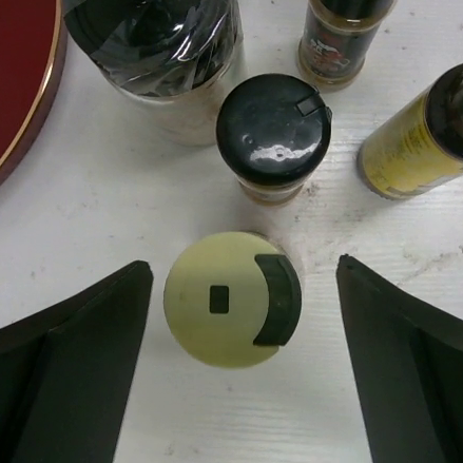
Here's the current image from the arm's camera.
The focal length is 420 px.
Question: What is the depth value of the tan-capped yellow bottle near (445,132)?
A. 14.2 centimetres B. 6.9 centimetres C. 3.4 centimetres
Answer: A

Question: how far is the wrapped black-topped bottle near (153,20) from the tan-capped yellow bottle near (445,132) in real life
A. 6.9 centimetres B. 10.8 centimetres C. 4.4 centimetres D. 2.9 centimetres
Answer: B

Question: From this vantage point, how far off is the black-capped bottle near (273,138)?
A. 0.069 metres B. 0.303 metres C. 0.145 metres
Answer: C

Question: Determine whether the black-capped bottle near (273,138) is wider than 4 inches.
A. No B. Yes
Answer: A

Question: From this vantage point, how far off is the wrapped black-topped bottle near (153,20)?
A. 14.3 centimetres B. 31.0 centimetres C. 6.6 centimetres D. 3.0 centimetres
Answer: A

